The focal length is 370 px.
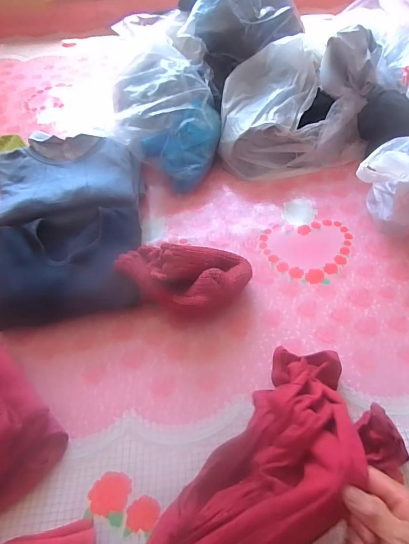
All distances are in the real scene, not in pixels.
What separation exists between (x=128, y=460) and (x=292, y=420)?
28.0 centimetres

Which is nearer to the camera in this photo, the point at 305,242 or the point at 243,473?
the point at 243,473

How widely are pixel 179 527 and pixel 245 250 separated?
49.9 centimetres

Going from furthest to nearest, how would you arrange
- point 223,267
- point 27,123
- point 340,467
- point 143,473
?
point 27,123, point 223,267, point 143,473, point 340,467

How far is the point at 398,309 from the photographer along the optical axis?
640 millimetres

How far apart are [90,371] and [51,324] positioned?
0.463 feet

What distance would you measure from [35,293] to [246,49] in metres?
0.780

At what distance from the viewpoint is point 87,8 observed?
4.983ft

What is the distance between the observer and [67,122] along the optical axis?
3.858 ft

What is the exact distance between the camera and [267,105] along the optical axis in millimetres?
852

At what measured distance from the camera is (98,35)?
5.133ft

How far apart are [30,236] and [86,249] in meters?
0.117

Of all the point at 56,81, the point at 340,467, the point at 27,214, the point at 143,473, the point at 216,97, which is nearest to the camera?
the point at 340,467

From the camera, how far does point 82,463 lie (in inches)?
22.58

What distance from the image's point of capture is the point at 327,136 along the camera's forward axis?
0.851 meters

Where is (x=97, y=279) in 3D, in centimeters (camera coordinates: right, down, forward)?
(-20.0, 1.2, 74.1)

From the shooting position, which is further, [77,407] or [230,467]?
[77,407]

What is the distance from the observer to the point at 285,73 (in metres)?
0.884

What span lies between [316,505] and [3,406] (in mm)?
461

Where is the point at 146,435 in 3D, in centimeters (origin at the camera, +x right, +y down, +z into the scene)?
(-8.5, 25.0, 58.7)

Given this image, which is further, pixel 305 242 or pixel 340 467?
pixel 305 242

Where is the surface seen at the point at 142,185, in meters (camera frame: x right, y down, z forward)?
(-0.143, -0.211, 0.897)

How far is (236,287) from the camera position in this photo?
65.9cm
